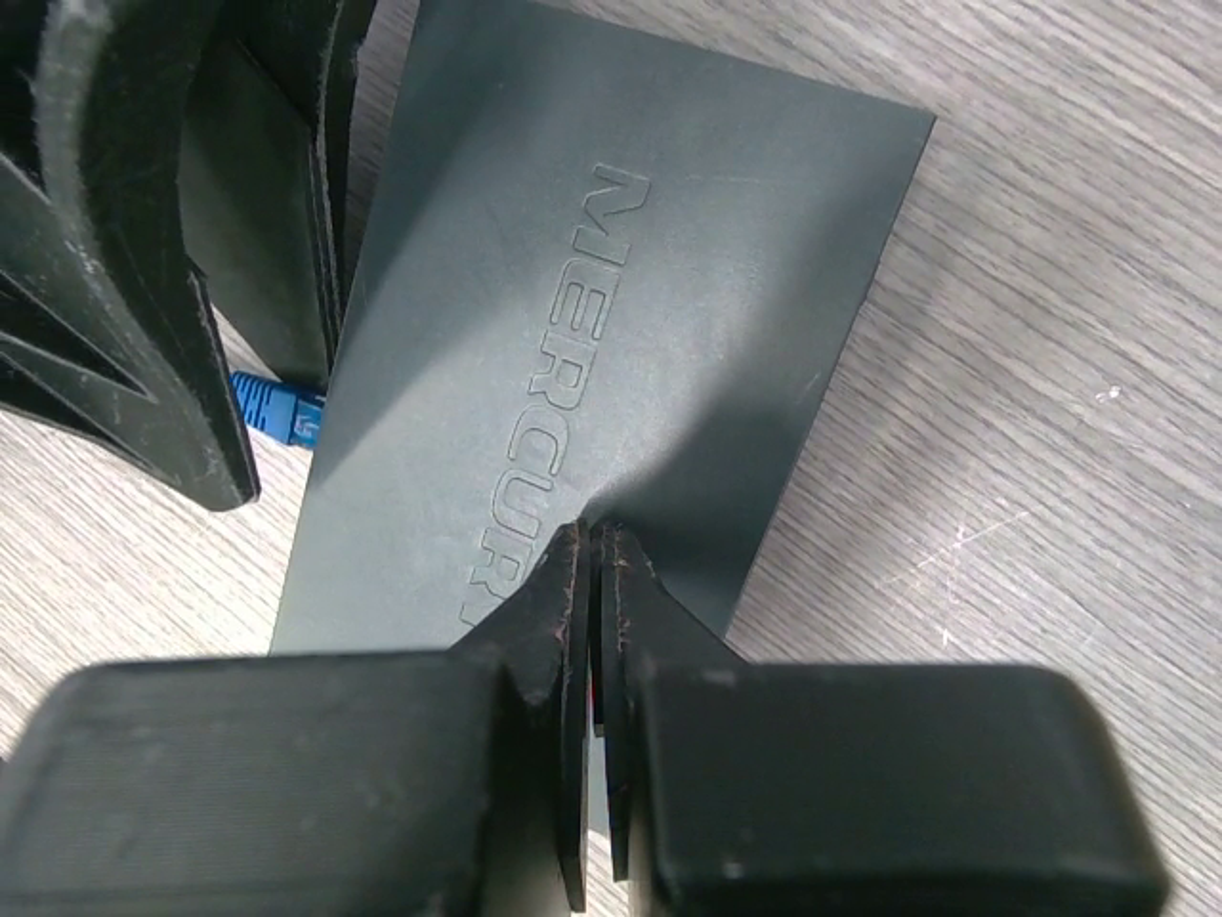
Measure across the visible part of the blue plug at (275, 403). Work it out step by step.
Actual size ≈ 1.3 cm
Edge pixels: (267, 432), (281, 382)
Size in pixels = √((281 - 267)² + (432 - 382)²) = 52 px
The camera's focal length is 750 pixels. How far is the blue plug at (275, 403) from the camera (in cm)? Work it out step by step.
Depth = focal length · actual size / size in pixels = 750 · 1.3 / 52 = 18.8 cm
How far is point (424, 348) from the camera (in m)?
0.156
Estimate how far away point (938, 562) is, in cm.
16.1
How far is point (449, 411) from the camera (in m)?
0.157
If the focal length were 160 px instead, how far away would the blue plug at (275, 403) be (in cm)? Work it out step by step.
Depth = focal length · actual size / size in pixels = 160 · 1.3 / 52 = 4.0 cm
